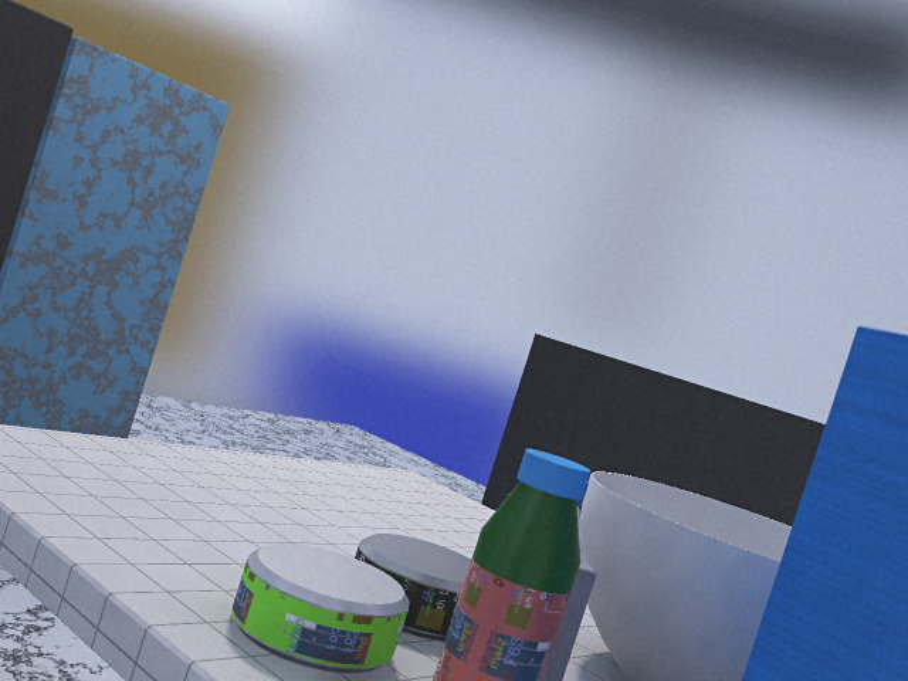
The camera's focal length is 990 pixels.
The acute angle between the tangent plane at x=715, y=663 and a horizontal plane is 59°.
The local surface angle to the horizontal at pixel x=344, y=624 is 90°.
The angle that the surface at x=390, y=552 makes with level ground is 2°.
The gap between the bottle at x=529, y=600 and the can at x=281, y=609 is 3.7cm.
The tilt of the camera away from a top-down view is 88°.
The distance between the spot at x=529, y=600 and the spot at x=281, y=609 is 12.2cm.
